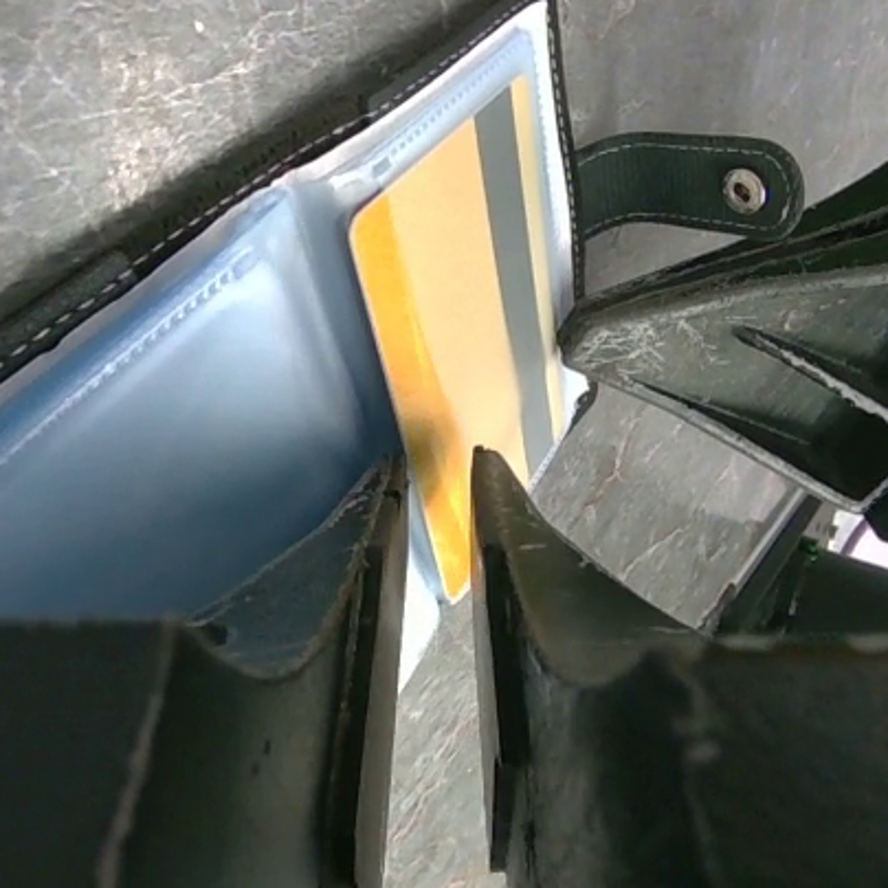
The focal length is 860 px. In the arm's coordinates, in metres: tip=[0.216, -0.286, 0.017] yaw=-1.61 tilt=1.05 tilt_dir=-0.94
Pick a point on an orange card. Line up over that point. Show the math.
Orange card: at (434, 322)
Where the gripper would land: (416, 473)
Error right in the picture ≈ 0.003 m
Error up in the picture ≈ 0.027 m
Picture right, in the arm's axes = (cos(yaw), sin(yaw)) = (cos(-1.61), sin(-1.61)) = (-0.039, -0.999)
Picture up, in the arm's axes = (-sin(yaw), cos(yaw)) = (0.999, -0.039)
Move = error right × picture right + error up × picture up = 0.003 × (-0.039, -0.999) + 0.027 × (0.999, -0.039) = (0.027, -0.004) m
Goal = tip + move = (0.216, -0.286) + (0.027, -0.004) = (0.243, -0.290) m
Distance to move = √(0.027² + (-0.004)²) = 0.027 m
Lined up before the move (within 0.02 m)? 0.027 ≥ 0.02, so no
